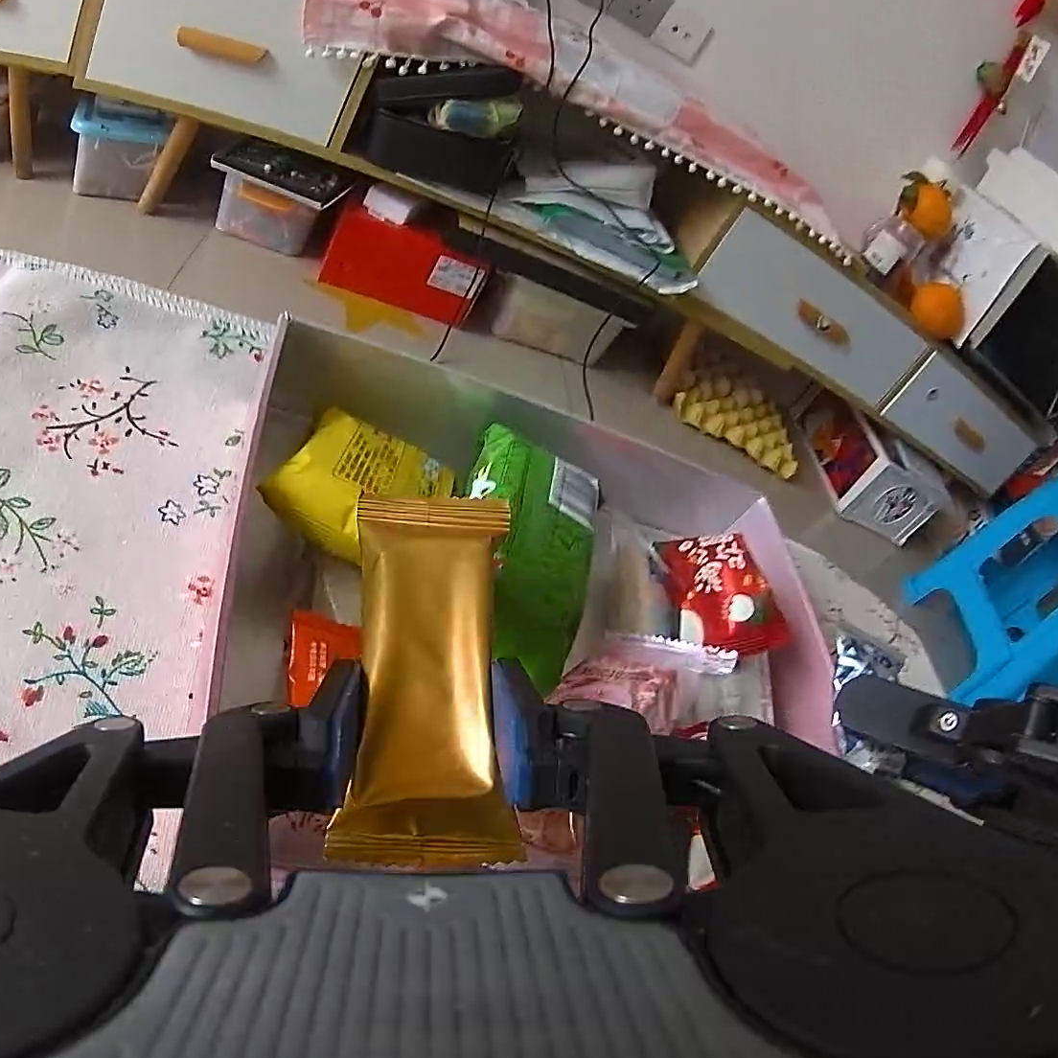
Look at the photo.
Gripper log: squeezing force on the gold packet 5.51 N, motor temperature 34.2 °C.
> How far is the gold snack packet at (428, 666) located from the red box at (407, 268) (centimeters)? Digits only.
91.4
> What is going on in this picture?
A black and grey gripper holds a shiny gold packet above an open box of colorful wrapped packets, with a cabinet in the background.
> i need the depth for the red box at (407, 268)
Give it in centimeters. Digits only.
97.8
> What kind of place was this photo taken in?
It looks like a room in a home, with a tiled floor and a long low cabinet against the wall.
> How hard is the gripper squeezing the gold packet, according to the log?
5.51 N
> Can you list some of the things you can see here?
Wrapped packets, an open box, a floral cloth, a cabinet, storage bins, a blue stool and a gripper.
